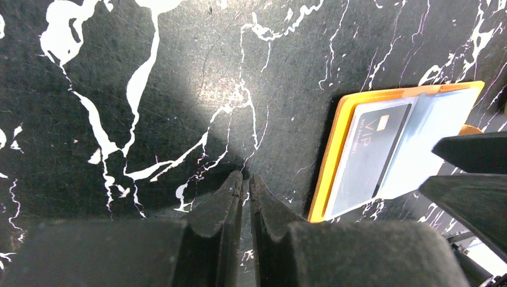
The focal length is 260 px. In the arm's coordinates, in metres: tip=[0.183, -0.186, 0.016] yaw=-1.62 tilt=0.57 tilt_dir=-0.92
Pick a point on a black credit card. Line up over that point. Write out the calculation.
Black credit card: pixel (373, 137)
Spot straight below the gripper: (242, 174)
Error right in the image ~ 0.093 m
Error up in the image ~ 0.008 m
Image right, in the arm's axes = (cos(yaw), sin(yaw)) = (cos(-1.62), sin(-1.62)) = (-0.049, -0.999)
Image up, in the arm's axes = (-sin(yaw), cos(yaw)) = (0.999, -0.049)
Move = error right * image right + error up * image up = 0.093 * (-0.049, -0.999) + 0.008 * (0.999, -0.049) = (0.003, -0.093) m
Goal = tip + move = (0.183, -0.186) + (0.003, -0.093) = (0.186, -0.279) m
Length of the move = sqrt(0.003**2 + (-0.093)**2) = 0.093 m
Lined up to begin with (within 0.02 m)? 0.093 >= 0.02, so no
